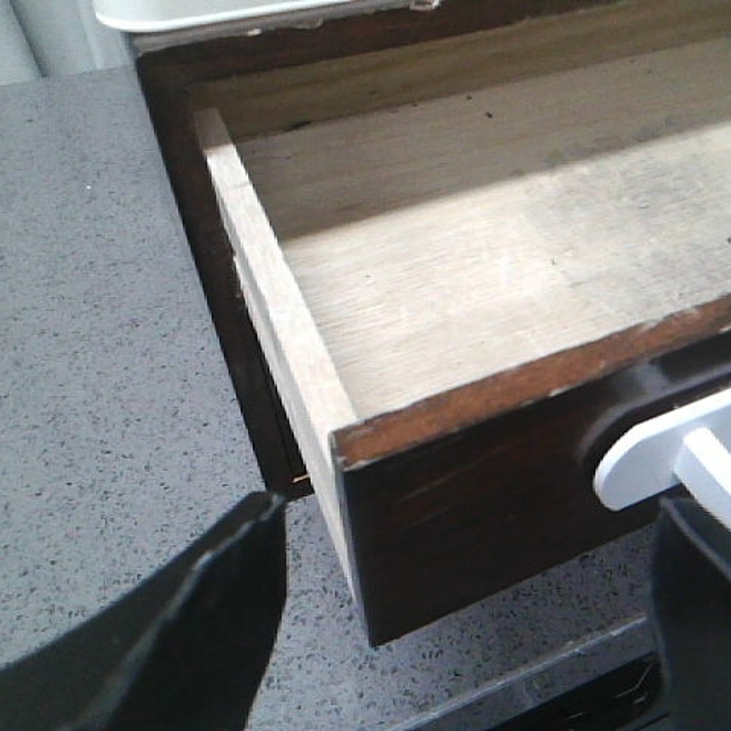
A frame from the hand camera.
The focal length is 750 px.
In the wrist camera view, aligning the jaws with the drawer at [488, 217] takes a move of one centimetre to the right and one centimetre up.
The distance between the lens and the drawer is thirty centimetres.
